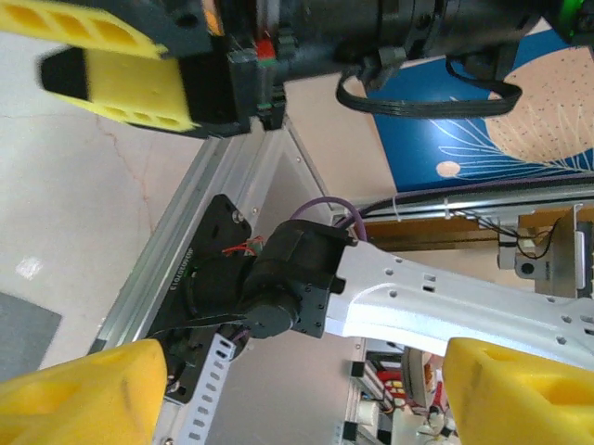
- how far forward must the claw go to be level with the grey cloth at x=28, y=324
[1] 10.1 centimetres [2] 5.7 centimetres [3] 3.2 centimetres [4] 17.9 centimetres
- 1
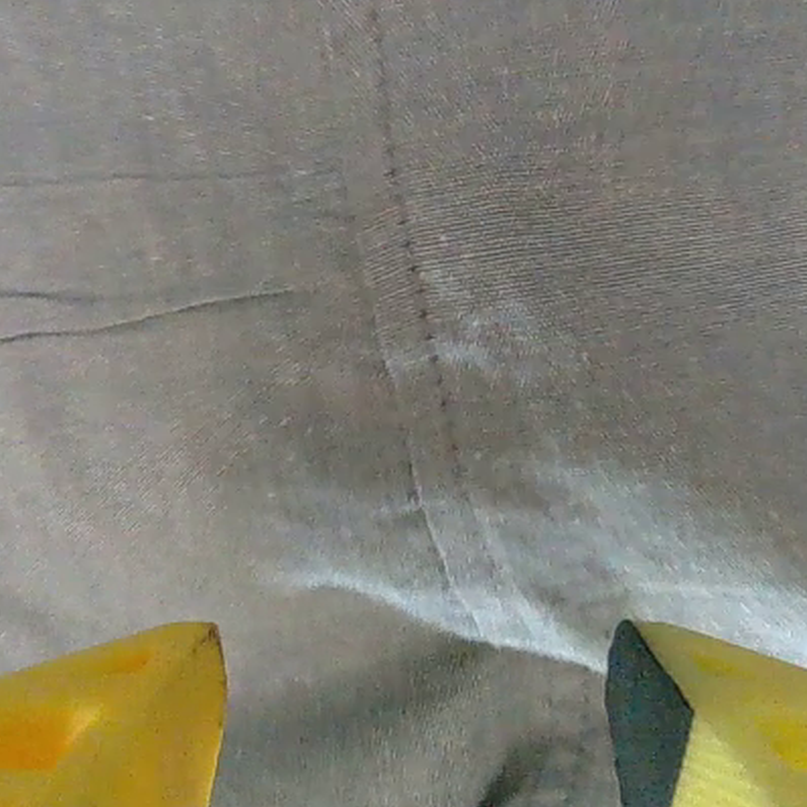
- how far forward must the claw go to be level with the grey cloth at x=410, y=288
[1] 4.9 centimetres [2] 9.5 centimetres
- 1
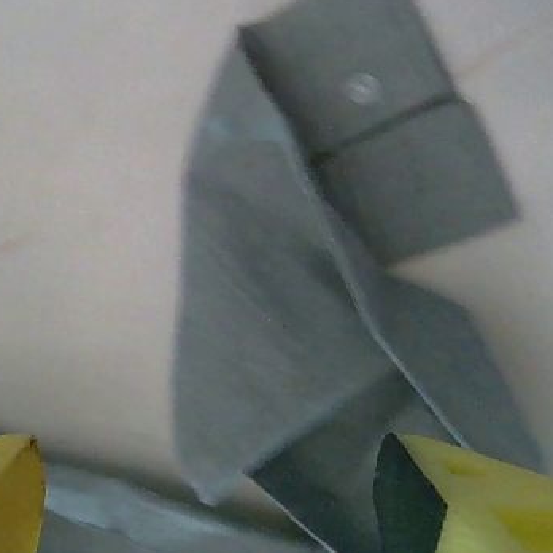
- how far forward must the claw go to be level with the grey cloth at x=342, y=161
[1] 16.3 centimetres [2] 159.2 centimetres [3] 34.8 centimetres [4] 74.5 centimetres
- 1
